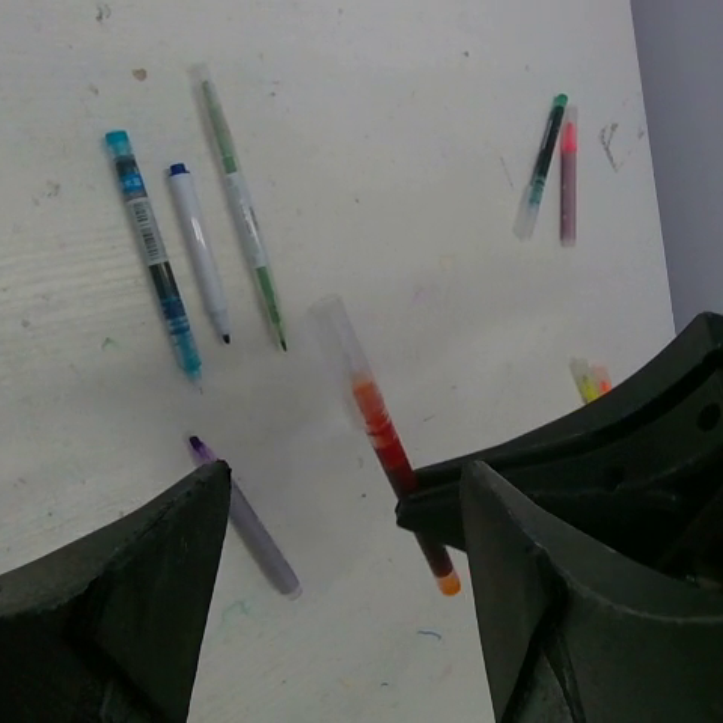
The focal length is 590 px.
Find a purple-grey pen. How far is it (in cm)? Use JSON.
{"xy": [255, 535], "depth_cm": 30.0}
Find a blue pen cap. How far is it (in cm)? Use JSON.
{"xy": [118, 142], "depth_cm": 25.5}
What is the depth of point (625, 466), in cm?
16.5
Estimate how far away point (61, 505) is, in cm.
24.5
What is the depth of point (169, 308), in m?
0.270
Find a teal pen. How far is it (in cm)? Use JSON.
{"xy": [529, 207], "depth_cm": 46.5}
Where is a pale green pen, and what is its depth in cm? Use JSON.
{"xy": [247, 229], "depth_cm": 29.5}
